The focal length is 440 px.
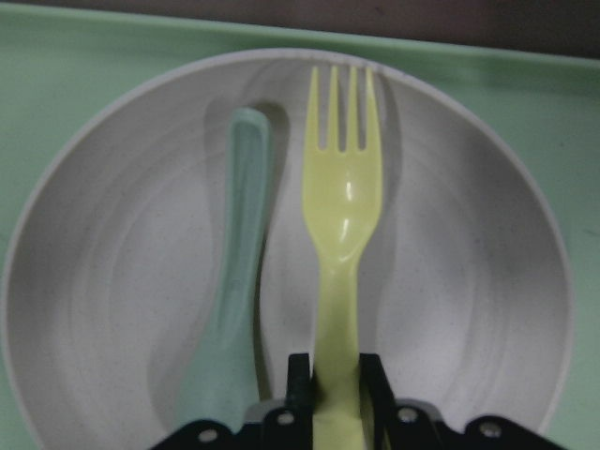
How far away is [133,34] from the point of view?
156 mm

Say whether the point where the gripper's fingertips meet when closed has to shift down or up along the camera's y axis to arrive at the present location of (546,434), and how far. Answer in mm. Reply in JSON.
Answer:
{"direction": "down", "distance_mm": 35}

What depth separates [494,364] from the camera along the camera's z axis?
17.6cm

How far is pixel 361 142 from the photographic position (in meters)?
0.160

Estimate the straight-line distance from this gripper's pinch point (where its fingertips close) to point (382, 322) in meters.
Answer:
0.034

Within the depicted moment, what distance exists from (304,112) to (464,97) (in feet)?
0.200

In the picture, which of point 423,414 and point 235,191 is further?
point 235,191

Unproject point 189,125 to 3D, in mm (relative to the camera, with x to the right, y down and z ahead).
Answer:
(-39, -36, 154)

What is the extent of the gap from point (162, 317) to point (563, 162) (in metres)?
0.171

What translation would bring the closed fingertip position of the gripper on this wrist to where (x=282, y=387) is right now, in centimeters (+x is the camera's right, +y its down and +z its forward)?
(-2.0, 1.0, 2.2)

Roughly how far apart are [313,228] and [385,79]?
5.8 centimetres

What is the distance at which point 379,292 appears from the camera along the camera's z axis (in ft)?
0.581

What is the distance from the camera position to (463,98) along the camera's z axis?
16.4 centimetres

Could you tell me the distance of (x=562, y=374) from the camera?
0.178m

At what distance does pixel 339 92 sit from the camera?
6.05 inches

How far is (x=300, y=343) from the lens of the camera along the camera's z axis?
180 millimetres

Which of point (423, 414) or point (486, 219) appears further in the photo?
point (486, 219)

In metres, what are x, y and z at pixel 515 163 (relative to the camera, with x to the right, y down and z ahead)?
(0.079, -0.023, 0.160)

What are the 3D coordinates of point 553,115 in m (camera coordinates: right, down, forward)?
(0.097, -0.043, 0.167)

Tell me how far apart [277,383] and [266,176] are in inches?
3.41

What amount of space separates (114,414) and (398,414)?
12.5 centimetres

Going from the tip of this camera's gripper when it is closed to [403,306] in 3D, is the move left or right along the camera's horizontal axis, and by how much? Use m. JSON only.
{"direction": "right", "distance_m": 0.030}

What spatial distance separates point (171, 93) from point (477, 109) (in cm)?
11.2

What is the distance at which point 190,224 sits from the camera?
0.554 ft
